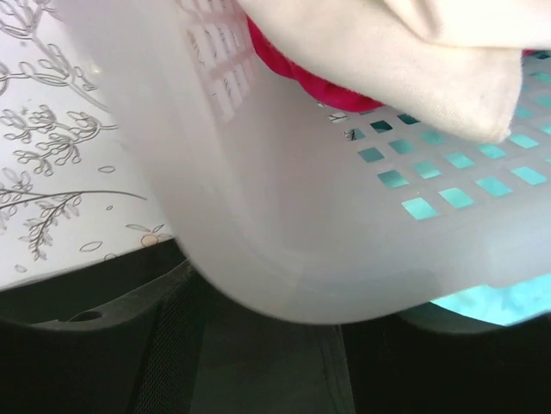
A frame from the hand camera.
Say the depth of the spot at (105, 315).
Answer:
3.0 inches.
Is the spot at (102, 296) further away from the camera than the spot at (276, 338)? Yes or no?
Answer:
No.
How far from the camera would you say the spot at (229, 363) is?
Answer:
8.5 inches.
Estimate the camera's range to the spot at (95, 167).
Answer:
6.1 inches.
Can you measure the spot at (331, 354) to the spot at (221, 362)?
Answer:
2.9 inches.
